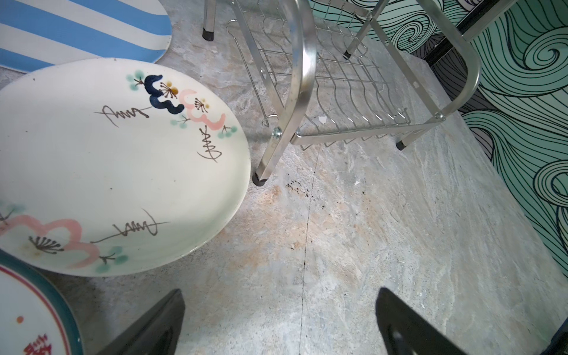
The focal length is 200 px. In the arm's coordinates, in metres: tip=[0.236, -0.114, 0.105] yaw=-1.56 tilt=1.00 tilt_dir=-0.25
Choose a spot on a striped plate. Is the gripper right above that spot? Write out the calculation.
Striped plate: at (52, 32)
Where the gripper would land: (235, 297)
Error right in the picture ≈ -0.211 m
Error up in the picture ≈ 0.225 m
Picture right, in the arm's axes = (cos(yaw), sin(yaw)) = (cos(-1.56), sin(-1.56)) = (0.011, -1.000)
Picture up, in the arm's axes = (-sin(yaw), cos(yaw)) = (1.000, 0.011)
Move = error right × picture right + error up × picture up = -0.211 × (0.011, -1.000) + 0.225 × (1.000, 0.011) = (0.223, 0.213) m
Goal = tip + move = (0.236, -0.114) + (0.223, 0.213) = (0.459, 0.099) m
Length of the move = √(0.223² + 0.213²) = 0.308 m
Lined up (within 0.02 m)? 0.308 ≥ 0.02, so no
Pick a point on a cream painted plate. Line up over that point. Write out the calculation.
Cream painted plate: at (125, 158)
Where the gripper would land: (235, 297)
Error right in the picture ≈ -0.113 m
Error up in the picture ≈ 0.105 m
Picture right, in the arm's axes = (cos(yaw), sin(yaw)) = (cos(-1.56), sin(-1.56)) = (0.011, -1.000)
Picture up, in the arm's axes = (-sin(yaw), cos(yaw)) = (1.000, 0.011)
Move = error right × picture right + error up × picture up = -0.113 × (0.011, -1.000) + 0.105 × (1.000, 0.011) = (0.104, 0.114) m
Goal = tip + move = (0.236, -0.114) + (0.104, 0.114) = (0.340, 0.000) m
Length of the move = √(0.104² + 0.114²) = 0.154 m
Lined up to begin with (within 0.02 m)? 0.154 ≥ 0.02, so no
